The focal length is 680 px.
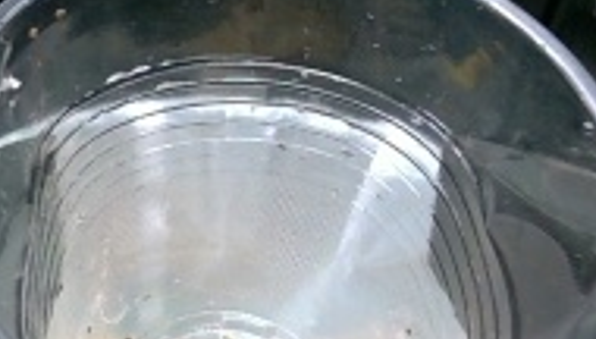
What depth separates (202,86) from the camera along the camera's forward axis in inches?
5.68

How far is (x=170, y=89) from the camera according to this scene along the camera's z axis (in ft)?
0.462

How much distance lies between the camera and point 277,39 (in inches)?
5.64

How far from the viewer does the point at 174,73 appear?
13.9cm

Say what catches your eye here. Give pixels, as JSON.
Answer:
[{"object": "clear plastic cup", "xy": [277, 233]}]
